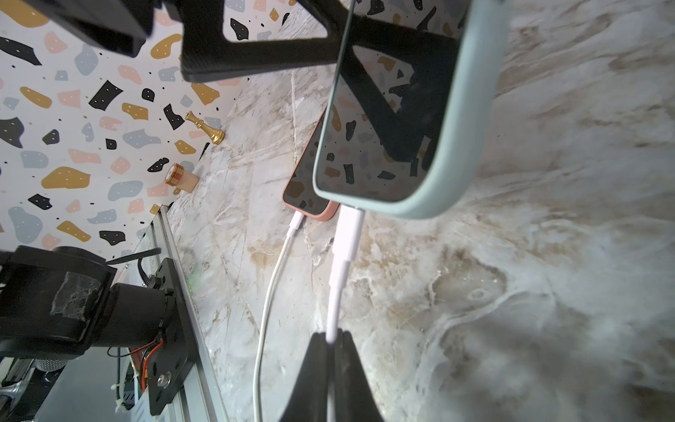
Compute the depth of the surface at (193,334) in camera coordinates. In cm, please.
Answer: 26.0 cm
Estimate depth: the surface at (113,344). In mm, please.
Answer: 255 mm
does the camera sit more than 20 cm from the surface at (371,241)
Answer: Nope
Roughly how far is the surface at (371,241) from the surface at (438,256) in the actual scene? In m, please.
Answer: 0.047 m
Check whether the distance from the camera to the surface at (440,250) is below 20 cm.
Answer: Yep
